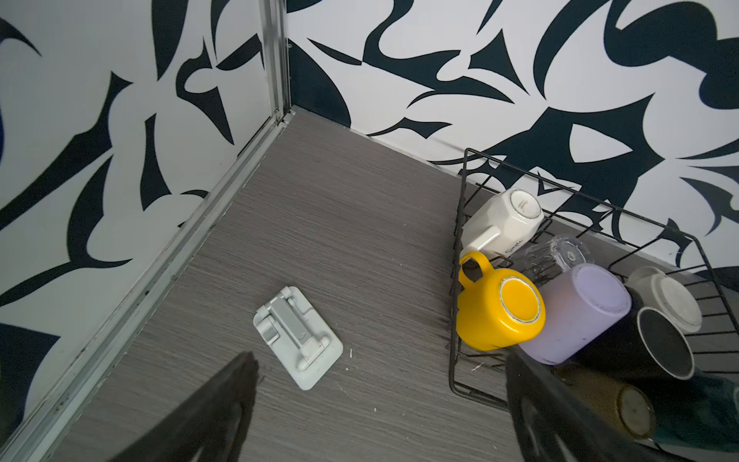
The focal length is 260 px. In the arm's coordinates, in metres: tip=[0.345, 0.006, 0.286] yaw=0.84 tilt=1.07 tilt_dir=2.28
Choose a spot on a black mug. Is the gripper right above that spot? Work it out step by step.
Black mug: at (642, 349)
Going straight down, the gripper lands at: (322, 395)
Error right in the image ≈ 0.371 m
Error up in the image ≈ 0.040 m
Image right, in the arm's axes = (cos(yaw), sin(yaw)) = (cos(0.84), sin(0.84)) = (0.667, 0.745)
Image up, in the arm's axes = (-sin(yaw), cos(yaw)) = (-0.745, 0.667)
Move = error right × image right + error up × image up = 0.371 × (0.667, 0.745) + 0.040 × (-0.745, 0.667) = (0.218, 0.303) m
Goal = tip + move = (0.345, 0.006) + (0.218, 0.303) = (0.563, 0.309) m
Length of the move = √(0.218² + 0.303²) = 0.373 m
Lined up (within 0.02 m)? 0.373 ≥ 0.02, so no
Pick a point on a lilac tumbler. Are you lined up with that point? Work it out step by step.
Lilac tumbler: at (586, 297)
Going straight down, the gripper lands at: (322, 395)
Error right in the image ≈ 0.265 m
Error up in the image ≈ 0.080 m
Image right, in the arm's axes = (cos(yaw), sin(yaw)) = (cos(0.84), sin(0.84)) = (0.667, 0.745)
Image up, in the arm's axes = (-sin(yaw), cos(yaw)) = (-0.745, 0.667)
Move = error right × image right + error up × image up = 0.265 × (0.667, 0.745) + 0.080 × (-0.745, 0.667) = (0.117, 0.251) m
Goal = tip + move = (0.345, 0.006) + (0.117, 0.251) = (0.462, 0.257) m
Length of the move = √(0.117² + 0.251²) = 0.277 m
Lined up (within 0.02 m)? 0.277 ≥ 0.02, so no
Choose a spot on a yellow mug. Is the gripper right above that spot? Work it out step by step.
Yellow mug: at (501, 315)
Going straight down, the gripper lands at: (322, 395)
Error right in the image ≈ 0.183 m
Error up in the image ≈ 0.069 m
Image right, in the arm's axes = (cos(yaw), sin(yaw)) = (cos(0.84), sin(0.84)) = (0.667, 0.745)
Image up, in the arm's axes = (-sin(yaw), cos(yaw)) = (-0.745, 0.667)
Move = error right × image right + error up × image up = 0.183 × (0.667, 0.745) + 0.069 × (-0.745, 0.667) = (0.071, 0.182) m
Goal = tip + move = (0.345, 0.006) + (0.071, 0.182) = (0.416, 0.188) m
Length of the move = √(0.071² + 0.182²) = 0.195 m
Lined up (within 0.02 m)? 0.195 ≥ 0.02, so no
